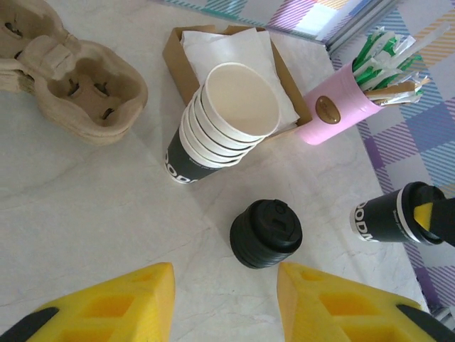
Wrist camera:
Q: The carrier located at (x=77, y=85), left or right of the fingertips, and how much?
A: 18.0 cm left
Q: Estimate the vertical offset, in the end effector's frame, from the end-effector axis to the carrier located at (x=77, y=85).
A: 1.8 cm up
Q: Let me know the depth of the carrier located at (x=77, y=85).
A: 34.3 cm
